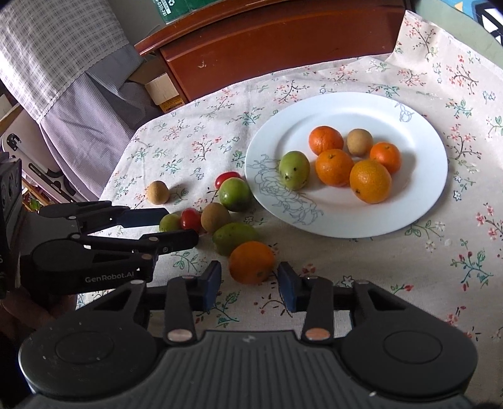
Question: Hauling the small tan fruit at column 157, row 192 over to the green fruit at column 294, row 168, which side of the small tan fruit at column 157, row 192 is the trailing side, left or right?
(a) left
(b) right
Answer: a

Question: Hit the orange at column 334, row 164 from its left side, as seen in the image: would it move toward the picture's middle?
(a) no
(b) yes
Answer: a

Question: Suppose the orange at column 334, row 164 gets nudged to the right in the picture; would it end up more centred?
(a) no
(b) yes
Answer: a

Question: Measured horizontally, which is nearer the left border of the photo: the small tan fruit at column 157, row 192 or the green fruit at column 294, row 168?
(a) the small tan fruit
(b) the green fruit
Answer: a

